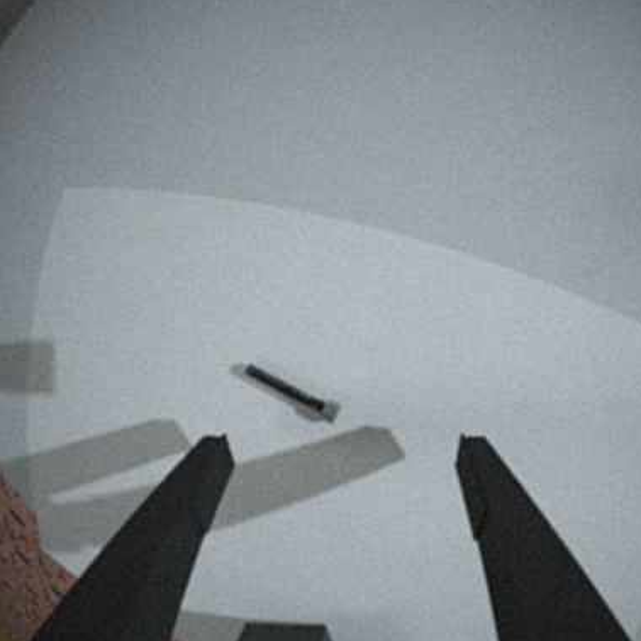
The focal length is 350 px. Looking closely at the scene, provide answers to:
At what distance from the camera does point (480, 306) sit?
115 mm

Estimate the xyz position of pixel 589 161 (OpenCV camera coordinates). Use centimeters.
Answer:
(10.9, -7.2, 10.7)

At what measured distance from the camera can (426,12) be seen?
123 millimetres

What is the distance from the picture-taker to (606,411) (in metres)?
0.102

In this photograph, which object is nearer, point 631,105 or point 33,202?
point 631,105

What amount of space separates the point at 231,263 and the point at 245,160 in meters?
0.045

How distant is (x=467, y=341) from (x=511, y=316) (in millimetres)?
19

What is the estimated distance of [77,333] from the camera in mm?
150

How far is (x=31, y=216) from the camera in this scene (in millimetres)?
165

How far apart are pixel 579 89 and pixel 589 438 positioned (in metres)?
0.160

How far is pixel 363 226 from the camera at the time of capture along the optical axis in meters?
0.124

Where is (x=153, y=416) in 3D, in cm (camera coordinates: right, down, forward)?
(-7.4, 4.0, 13.9)

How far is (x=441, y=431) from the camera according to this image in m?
0.116

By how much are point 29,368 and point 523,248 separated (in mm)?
258

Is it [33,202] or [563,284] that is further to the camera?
[33,202]

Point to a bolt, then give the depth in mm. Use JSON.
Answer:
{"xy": [295, 392], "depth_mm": 120}

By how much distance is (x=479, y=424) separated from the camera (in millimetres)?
113
